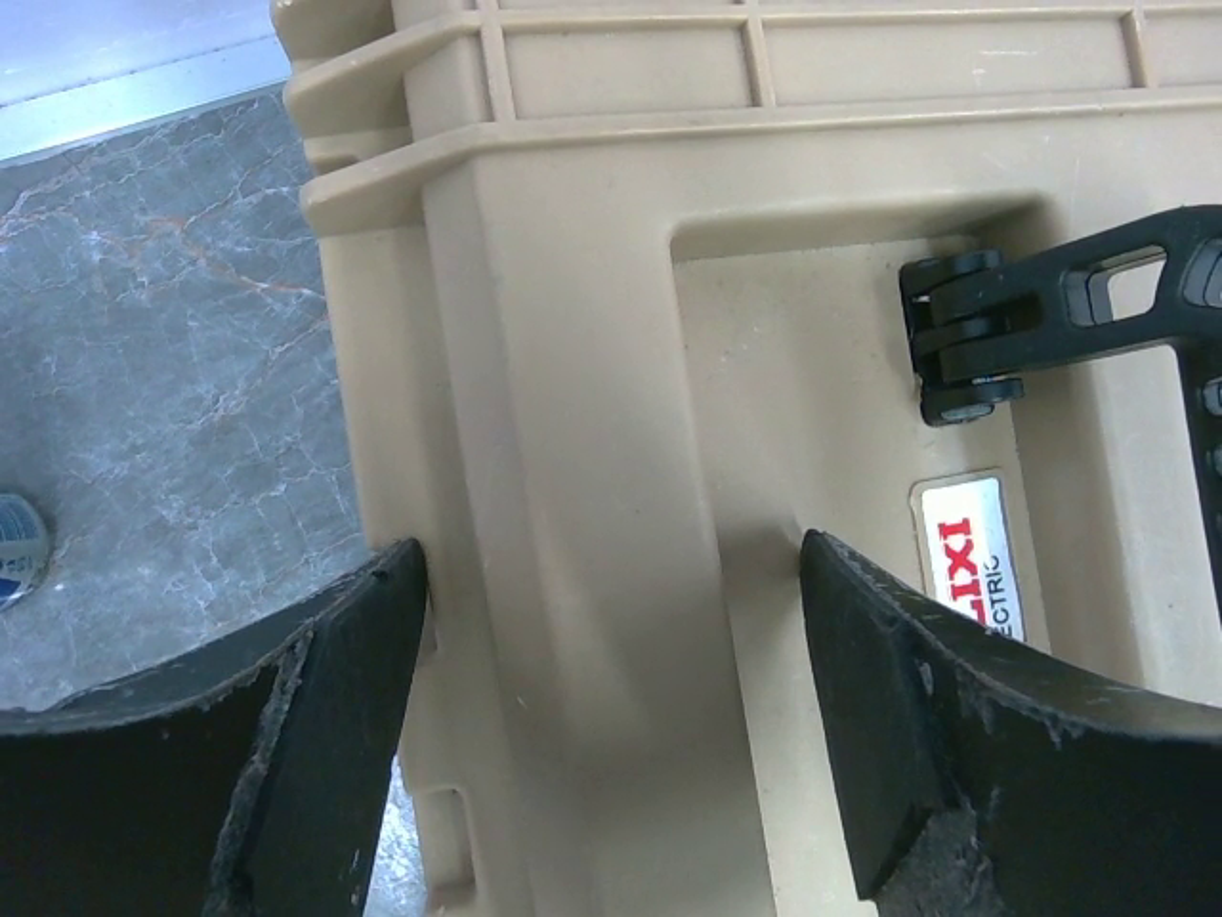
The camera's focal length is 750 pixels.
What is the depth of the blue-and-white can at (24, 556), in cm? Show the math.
Actual size: about 3.7 cm
Endpoints: (24, 499), (24, 595)
Apparent size = 595 - 499 = 96 px
Depth = focal length * actual size / apparent size = 750 * 3.7 / 96 = 28.9 cm
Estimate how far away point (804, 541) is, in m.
0.147
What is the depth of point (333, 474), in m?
0.319
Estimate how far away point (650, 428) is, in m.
0.131
